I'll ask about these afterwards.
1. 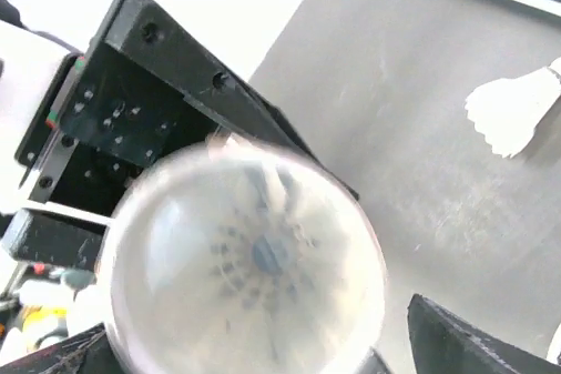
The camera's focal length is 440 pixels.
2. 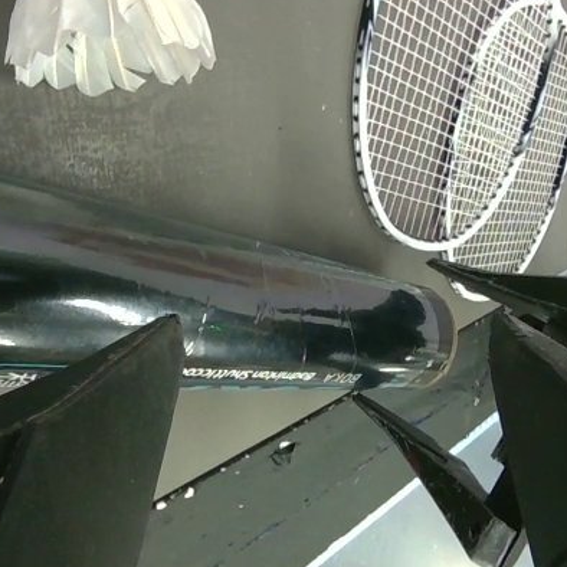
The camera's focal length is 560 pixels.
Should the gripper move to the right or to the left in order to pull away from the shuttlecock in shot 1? left
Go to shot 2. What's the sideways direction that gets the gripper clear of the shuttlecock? right
